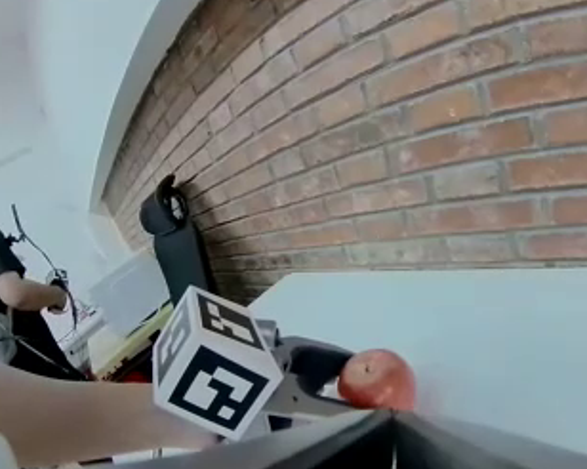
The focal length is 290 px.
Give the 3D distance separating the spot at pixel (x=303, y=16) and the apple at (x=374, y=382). About 57 centimeters, straight-line.
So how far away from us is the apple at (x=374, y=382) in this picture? 24 centimeters or so.
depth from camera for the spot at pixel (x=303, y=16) About 47 centimeters.
